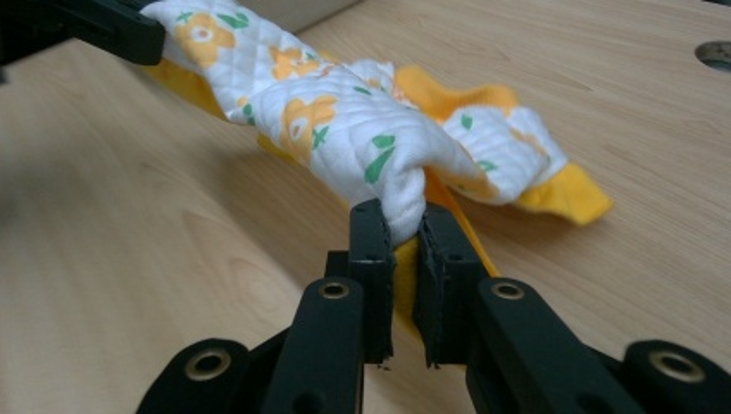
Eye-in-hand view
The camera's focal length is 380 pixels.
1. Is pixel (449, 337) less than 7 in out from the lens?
yes
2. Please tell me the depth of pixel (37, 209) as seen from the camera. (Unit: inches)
Pixel (37, 209) sits about 10 in away.
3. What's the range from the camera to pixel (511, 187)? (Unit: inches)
7 in.
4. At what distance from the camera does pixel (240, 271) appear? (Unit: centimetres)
It's 21 cm away.
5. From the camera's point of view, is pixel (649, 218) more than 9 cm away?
yes
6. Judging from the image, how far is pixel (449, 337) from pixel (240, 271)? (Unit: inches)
6 in or so.
